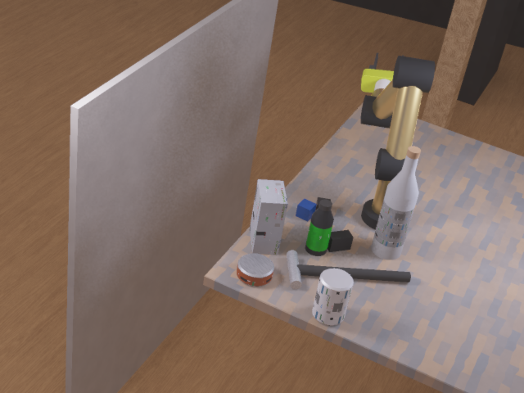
| the bottle at [397, 210] camera depth | 2.14m |
| estimated 3D distance, the block at [340, 241] to the bottle at [397, 210] | 0.17m |
| more distant: point [231, 224] or point [391, 273] | point [231, 224] |
